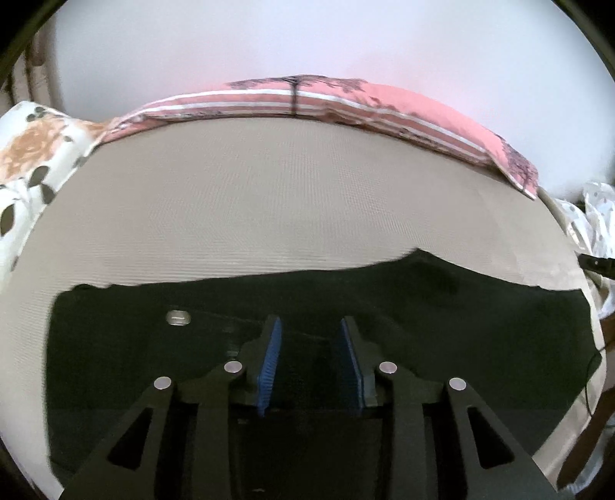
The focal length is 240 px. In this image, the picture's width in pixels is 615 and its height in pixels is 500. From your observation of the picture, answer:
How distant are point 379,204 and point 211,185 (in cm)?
18.6

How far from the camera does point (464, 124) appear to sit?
32.8cm

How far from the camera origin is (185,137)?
291mm

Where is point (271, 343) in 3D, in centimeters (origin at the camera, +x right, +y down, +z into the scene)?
(-1.5, 3.5, 9.6)

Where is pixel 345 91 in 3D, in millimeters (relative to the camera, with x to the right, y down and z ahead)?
(61, -267, 307)

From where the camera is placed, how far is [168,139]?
0.949 feet

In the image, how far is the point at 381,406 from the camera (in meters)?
0.06

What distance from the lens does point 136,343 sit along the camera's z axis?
0.383ft

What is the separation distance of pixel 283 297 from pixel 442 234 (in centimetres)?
20.1

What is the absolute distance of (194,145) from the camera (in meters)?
0.28

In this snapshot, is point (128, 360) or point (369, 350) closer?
point (369, 350)

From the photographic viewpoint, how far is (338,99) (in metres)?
0.31

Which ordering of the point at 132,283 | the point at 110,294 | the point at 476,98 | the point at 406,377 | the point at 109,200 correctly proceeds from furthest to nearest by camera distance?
1. the point at 476,98
2. the point at 109,200
3. the point at 132,283
4. the point at 110,294
5. the point at 406,377

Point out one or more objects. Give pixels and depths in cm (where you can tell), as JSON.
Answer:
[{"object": "floral pillow", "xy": [35, 154]}, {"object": "beige mattress", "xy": [269, 200], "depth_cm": 23.2}, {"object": "pink striped pillow", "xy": [346, 104], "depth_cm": 31.5}, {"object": "black pants", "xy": [442, 308], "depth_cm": 17.7}, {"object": "metal rivet", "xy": [178, 317], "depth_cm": 13.3}]

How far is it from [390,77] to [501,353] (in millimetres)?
558

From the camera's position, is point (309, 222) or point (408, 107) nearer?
point (309, 222)

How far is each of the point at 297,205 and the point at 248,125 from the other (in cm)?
19.5

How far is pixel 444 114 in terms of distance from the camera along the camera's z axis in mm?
322
